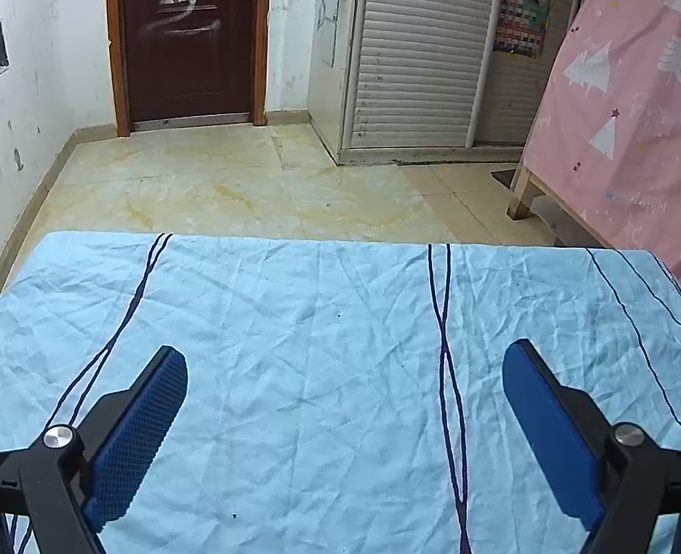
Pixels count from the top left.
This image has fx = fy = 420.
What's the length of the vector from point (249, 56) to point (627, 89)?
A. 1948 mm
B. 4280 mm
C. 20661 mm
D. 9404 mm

A. 1948 mm

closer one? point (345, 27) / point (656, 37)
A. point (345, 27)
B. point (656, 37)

B. point (656, 37)

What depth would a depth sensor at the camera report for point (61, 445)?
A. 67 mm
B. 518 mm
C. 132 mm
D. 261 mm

A. 67 mm

